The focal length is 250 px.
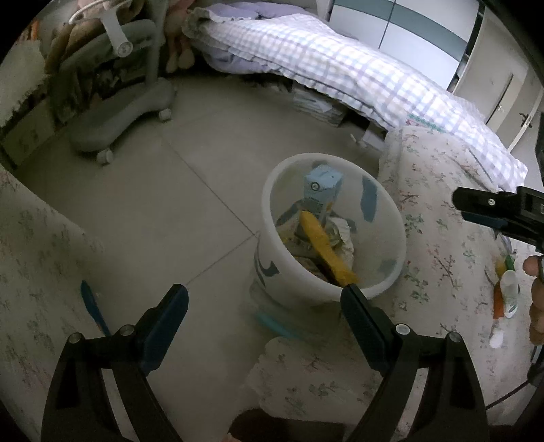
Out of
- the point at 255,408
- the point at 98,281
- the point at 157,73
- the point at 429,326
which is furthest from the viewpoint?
the point at 157,73

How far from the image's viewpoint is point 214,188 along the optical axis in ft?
1.947

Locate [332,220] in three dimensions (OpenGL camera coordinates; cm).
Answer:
(9.0, 1.3, -27.8)

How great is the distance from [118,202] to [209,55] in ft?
3.127

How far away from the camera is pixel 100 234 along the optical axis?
1.510 ft

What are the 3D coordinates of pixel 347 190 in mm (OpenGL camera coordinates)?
(117, 57, -286)

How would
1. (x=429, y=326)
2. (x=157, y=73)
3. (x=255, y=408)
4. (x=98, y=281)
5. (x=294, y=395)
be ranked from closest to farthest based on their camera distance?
(x=429, y=326), (x=294, y=395), (x=255, y=408), (x=98, y=281), (x=157, y=73)

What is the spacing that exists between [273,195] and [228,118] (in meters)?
0.724

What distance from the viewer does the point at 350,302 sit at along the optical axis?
84 mm

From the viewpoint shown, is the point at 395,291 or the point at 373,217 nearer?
the point at 395,291

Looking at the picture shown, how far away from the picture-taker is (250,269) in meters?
0.492

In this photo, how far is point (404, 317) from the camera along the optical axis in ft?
0.526

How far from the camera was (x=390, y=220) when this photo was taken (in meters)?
0.242

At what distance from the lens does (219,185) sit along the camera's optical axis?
60.2 cm

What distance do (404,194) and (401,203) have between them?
0.059 ft

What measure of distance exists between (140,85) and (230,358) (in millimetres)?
1152

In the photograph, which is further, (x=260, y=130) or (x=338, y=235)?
(x=260, y=130)

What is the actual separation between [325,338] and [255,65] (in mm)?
985

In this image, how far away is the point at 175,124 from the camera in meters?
0.728

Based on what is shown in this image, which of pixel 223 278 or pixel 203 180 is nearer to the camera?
pixel 223 278

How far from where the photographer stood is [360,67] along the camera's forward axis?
44.4 cm

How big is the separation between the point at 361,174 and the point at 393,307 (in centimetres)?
17.6

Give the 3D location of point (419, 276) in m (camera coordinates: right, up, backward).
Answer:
(0.166, -0.050, -0.180)
